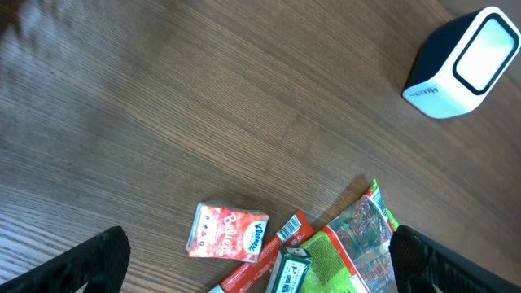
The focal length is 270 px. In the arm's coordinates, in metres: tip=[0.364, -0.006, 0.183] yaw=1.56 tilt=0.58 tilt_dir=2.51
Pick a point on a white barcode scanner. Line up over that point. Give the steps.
White barcode scanner: pixel (467, 53)
Going straight down, the gripper lands at: (193, 180)
Offset right in the picture: about 0.321 m
Offset up in the picture: about 0.154 m
Picture right, in the arm's axes = (cos(yaw), sin(yaw)) = (cos(1.56), sin(1.56)) = (0.011, 1.000)
Picture up, in the arm's axes = (-sin(yaw), cos(yaw)) = (-1.000, 0.011)
Move = offset right * picture right + offset up * picture up = 0.321 * (0.011, 1.000) + 0.154 * (-1.000, 0.011) = (-0.150, 0.323) m
New position = tip + move = (0.364, -0.006) + (-0.150, 0.323) = (0.214, 0.317) m
Length of the move = sqrt((-0.150)^2 + 0.323^2) = 0.356 m
Lined up before the move (within 0.02 m)? 0.356 >= 0.02, so no
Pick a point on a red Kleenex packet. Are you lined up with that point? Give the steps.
Red Kleenex packet: pixel (226, 234)
Going straight down, the gripper lands at: (193, 180)
Offset right in the picture: about 0.030 m
Offset up in the picture: about -0.052 m
Picture right, in the arm's axes = (cos(yaw), sin(yaw)) = (cos(1.56), sin(1.56)) = (0.011, 1.000)
Picture up, in the arm's axes = (-sin(yaw), cos(yaw)) = (-1.000, 0.011)
Move = offset right * picture right + offset up * picture up = 0.030 * (0.011, 1.000) + (-0.052) * (-1.000, 0.011) = (0.052, 0.029) m
New position = tip + move = (0.364, -0.006) + (0.052, 0.029) = (0.416, 0.023) m
Length of the move = sqrt(0.052^2 + 0.029^2) = 0.060 m
Lined up (within 0.02 m)? 0.060 >= 0.02, so no
